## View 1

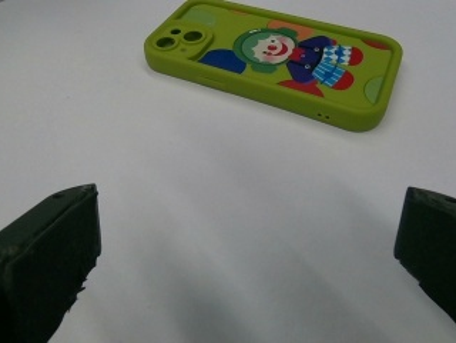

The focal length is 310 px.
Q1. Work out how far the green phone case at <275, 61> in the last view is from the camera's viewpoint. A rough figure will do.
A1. 0.19 metres

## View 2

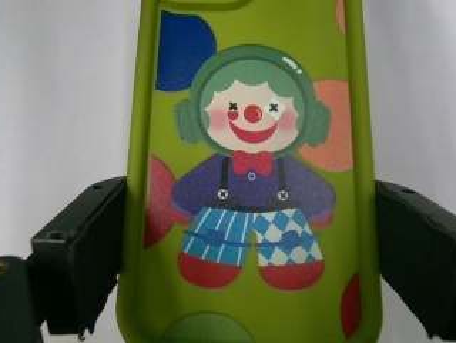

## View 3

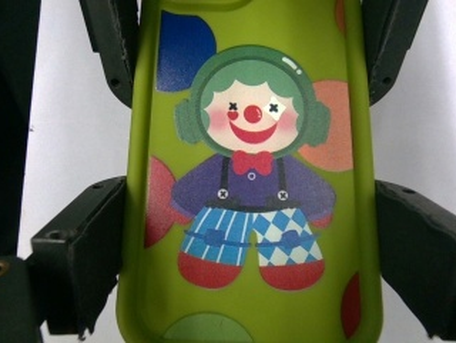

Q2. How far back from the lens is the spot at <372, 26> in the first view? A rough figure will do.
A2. 0.22 metres

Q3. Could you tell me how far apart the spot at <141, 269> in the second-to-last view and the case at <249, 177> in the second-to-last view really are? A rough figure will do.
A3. 0.04 metres

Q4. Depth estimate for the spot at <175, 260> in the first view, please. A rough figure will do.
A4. 0.13 metres

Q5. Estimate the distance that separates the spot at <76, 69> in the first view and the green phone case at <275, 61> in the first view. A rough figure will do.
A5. 0.13 metres

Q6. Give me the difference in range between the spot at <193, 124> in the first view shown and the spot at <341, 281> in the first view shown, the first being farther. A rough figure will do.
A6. 0.05 metres

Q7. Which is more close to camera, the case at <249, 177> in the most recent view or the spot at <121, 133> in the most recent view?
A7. the case at <249, 177> in the most recent view

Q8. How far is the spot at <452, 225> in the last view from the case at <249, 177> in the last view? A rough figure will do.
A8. 0.04 metres

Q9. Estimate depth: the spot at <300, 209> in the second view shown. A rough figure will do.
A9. 0.08 metres

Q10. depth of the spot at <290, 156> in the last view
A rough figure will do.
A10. 0.08 metres

